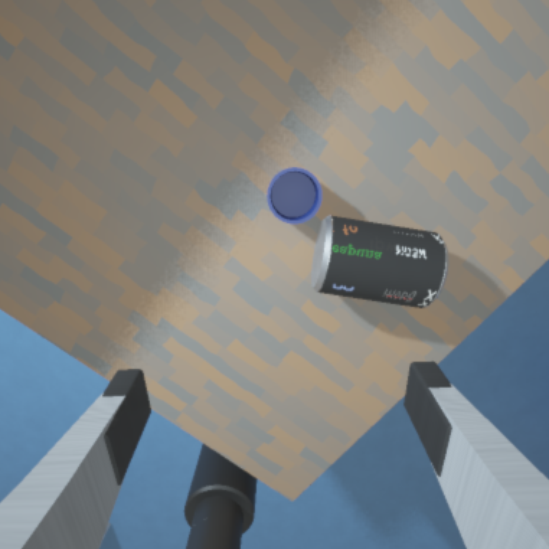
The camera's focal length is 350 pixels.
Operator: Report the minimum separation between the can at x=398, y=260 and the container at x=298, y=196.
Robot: 1.0 cm
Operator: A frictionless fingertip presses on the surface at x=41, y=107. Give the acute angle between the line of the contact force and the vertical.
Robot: 0°
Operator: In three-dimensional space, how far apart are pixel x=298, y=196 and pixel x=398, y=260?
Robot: 11.7 cm
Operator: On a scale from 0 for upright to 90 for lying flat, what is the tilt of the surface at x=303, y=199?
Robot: 89°
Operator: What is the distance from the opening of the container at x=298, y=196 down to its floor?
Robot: 2.9 cm
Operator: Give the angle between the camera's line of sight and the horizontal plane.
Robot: 75°
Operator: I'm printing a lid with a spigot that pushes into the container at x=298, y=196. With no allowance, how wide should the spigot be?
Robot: 4.5 cm
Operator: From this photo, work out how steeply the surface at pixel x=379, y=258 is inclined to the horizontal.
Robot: 16°
